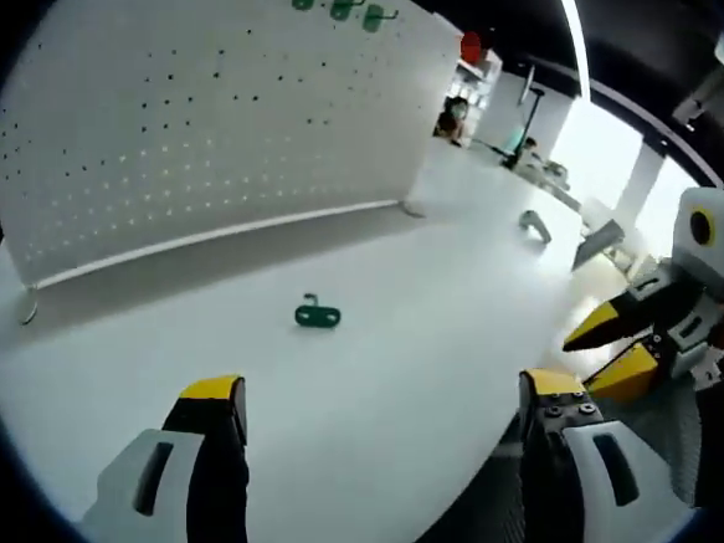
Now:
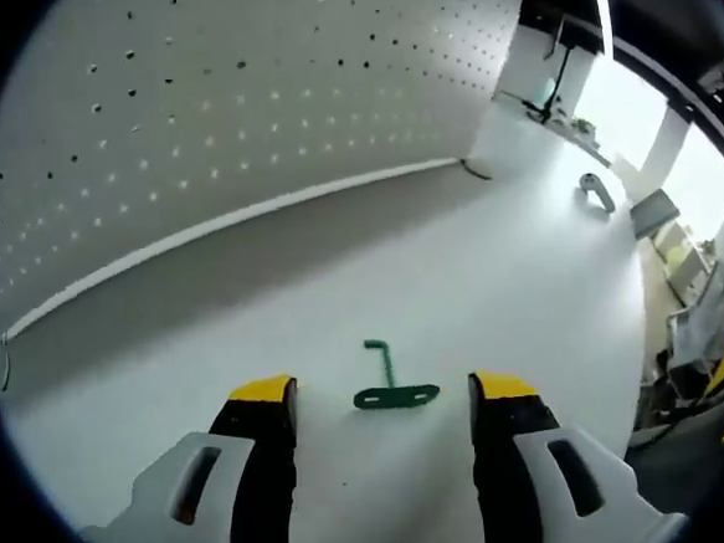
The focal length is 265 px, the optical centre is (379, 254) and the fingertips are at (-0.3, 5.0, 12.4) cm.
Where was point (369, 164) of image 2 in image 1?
[316, 203]
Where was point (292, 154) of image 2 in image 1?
[254, 191]
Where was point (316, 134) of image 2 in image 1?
[273, 179]
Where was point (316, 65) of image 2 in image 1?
[276, 125]
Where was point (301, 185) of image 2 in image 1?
[259, 216]
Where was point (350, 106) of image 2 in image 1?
[302, 157]
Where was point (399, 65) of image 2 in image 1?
[344, 125]
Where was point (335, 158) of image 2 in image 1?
[291, 194]
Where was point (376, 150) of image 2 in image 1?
[323, 192]
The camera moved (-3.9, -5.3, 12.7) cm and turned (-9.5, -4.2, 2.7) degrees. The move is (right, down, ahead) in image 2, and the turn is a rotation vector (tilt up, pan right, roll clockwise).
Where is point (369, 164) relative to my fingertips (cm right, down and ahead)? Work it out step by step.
Match in image 1: (316, 203)
Lens distortion: too large to triangulate
Depth: about 27.1 cm
Right of the camera: about -1.0 cm
Down from the camera: about -9.5 cm
Offset = (right, down, depth) - fingertips = (-1.0, -9.5, 27.1) - (-0.3, 5.0, 12.4) = (-0.7, -14.5, 14.7) cm
Between the fingers? no
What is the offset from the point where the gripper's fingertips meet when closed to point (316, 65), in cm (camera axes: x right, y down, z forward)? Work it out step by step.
Match in image 1: (276, 125)
Lens distortion: too large to triangulate
Depth: about 15.5 cm
Right of the camera: about -4.7 cm
Down from the camera: about -14.0 cm
Offset = (right, down, depth) - fingertips = (-4.7, -14.0, 15.5) - (-0.3, 5.0, 12.4) = (-4.4, -19.0, 3.1) cm
Between the fingers? no
